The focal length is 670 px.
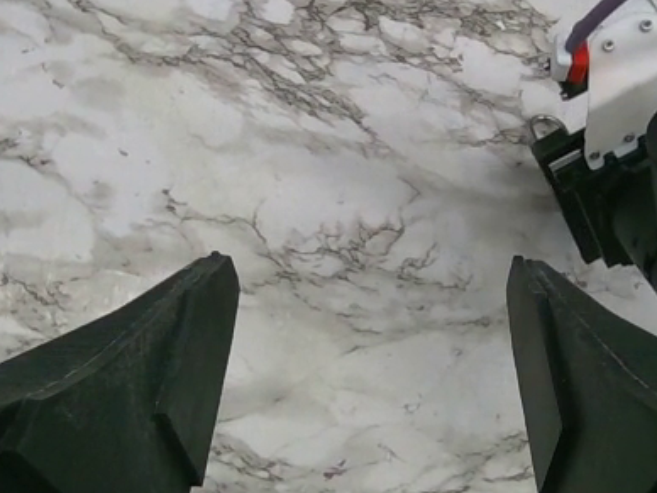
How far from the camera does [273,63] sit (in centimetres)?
42.9

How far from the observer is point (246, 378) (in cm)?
38.4

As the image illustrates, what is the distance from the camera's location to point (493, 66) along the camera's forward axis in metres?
0.474

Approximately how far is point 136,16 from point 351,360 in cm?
24.7

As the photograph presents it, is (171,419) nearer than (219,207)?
Yes

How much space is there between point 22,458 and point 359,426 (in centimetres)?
33.6

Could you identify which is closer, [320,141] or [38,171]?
[38,171]

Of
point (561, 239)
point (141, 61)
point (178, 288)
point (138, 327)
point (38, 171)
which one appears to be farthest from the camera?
point (561, 239)

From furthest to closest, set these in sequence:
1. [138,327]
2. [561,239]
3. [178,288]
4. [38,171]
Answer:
[561,239], [38,171], [178,288], [138,327]

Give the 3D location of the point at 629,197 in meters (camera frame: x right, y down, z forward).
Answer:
(0.159, -0.026, 0.335)

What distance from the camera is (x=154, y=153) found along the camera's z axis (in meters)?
0.398

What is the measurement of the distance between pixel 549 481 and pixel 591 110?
0.236 metres

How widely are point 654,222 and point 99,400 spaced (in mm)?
296

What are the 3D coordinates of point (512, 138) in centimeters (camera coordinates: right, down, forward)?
(13.2, -7.8, 46.4)

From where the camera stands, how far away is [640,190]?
328mm

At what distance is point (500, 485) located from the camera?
1.336 ft

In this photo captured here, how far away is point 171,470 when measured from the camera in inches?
4.57

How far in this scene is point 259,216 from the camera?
1.331 feet

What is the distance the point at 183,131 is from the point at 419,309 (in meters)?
0.180

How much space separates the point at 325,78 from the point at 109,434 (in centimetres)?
37.1

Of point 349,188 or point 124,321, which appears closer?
point 124,321

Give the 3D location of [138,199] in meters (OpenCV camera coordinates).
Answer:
(-0.107, -0.028, 0.390)

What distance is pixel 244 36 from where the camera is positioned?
42.9 centimetres
